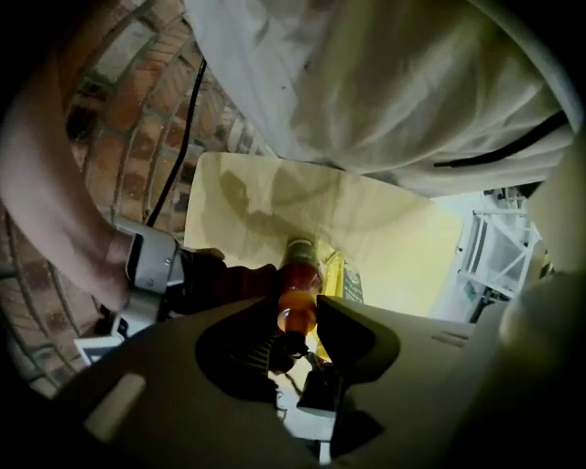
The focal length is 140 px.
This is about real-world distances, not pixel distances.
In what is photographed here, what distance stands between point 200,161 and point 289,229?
0.893ft

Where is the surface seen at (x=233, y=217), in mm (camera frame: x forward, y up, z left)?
(265, 27, 123)

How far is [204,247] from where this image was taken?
290 millimetres

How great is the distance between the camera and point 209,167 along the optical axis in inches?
10.51

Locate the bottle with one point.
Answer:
(299, 280)

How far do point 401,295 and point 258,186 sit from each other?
1.132ft

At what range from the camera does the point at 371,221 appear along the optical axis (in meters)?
0.214

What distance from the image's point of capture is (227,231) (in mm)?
271

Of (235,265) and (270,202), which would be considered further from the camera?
(235,265)

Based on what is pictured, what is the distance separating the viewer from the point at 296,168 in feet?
0.755

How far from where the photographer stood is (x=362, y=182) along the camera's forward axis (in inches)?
8.27

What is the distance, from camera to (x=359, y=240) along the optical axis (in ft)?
0.724

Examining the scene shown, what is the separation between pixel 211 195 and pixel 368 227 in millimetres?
322

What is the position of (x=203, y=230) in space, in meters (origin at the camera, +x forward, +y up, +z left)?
(0.286, 0.001, 0.211)

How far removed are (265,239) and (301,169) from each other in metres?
0.144

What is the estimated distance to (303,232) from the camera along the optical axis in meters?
0.239

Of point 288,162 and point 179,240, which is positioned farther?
point 179,240
